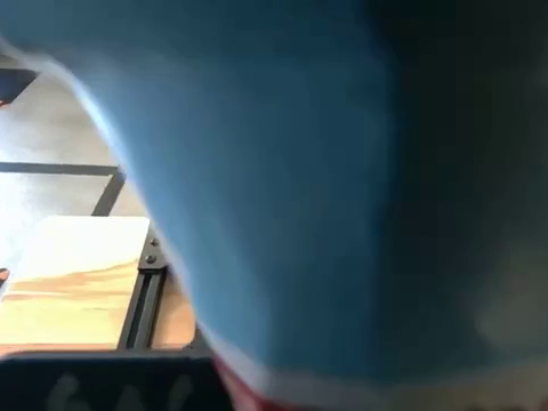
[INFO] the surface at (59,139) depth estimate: 181 cm
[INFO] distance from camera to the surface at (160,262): 34 cm
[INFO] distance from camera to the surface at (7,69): 235 cm
